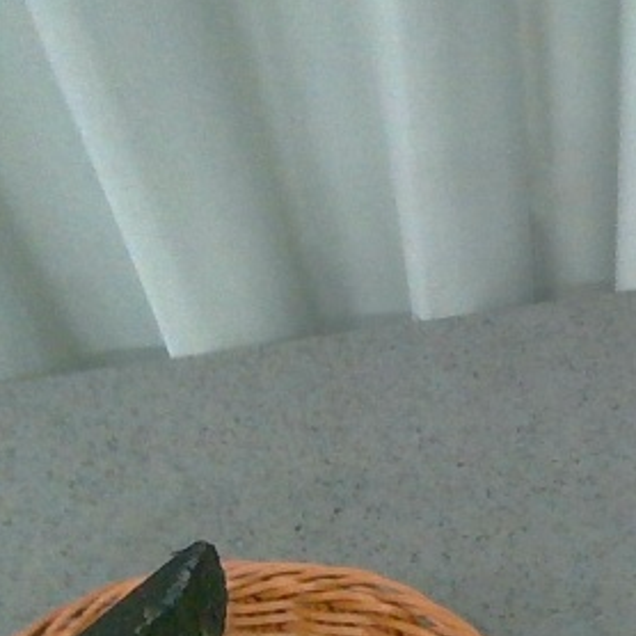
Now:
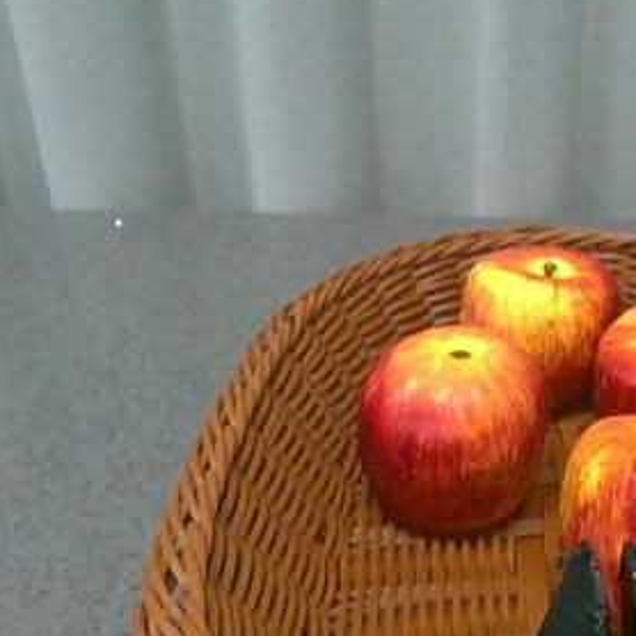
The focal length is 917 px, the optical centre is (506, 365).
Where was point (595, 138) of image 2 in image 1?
[307, 224]
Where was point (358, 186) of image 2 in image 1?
[14, 332]
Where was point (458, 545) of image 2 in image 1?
out of view
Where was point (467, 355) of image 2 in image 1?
out of view
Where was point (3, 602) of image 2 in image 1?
out of view
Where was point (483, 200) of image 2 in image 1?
[176, 336]
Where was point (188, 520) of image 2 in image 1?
out of view
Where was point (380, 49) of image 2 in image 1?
out of view
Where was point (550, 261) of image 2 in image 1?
out of view
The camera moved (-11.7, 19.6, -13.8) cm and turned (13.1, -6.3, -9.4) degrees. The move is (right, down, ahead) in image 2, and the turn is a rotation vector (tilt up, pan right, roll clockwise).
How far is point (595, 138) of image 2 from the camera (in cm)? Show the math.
Same point in image 1: (307, 224)
Lens distortion: small
With the camera's turn undone = (307, 224) rotated by (-13.1, 6.3, 9.4) degrees = (420, 413)
Shift in y = 413 − 138 = 275 px
Pixels from centre = 413 − 365 = 48 px
Depth = (focal length × move down − pixels from centre × move ahead) ÷ shift = (917 × 19.6 − 48 × (-13.8)) ÷ 275 = (17973.2 − (-662.4)) ÷ 275 = 18635.6 ÷ 275 = 67.8 cm
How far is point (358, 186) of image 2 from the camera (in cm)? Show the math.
Same point in image 1: (14, 332)
Lens distortion: small
With the camera's turn undone = (14, 332) rotated by (-13.1, 6.3, 9.4) degrees = (128, 470)
Shift in y = 470 − 186 = 284 px
Pixels from centre = 470 − 365 = 105 px
Depth = (focal length × move down − pixels from centre × move ahead) ÷ shift = (917 × 19.6 − 105 × (-13.8)) ÷ 284 = (17973.2 − (-1449)) ÷ 284 = 19422.2 ÷ 284 = 68.4 cm
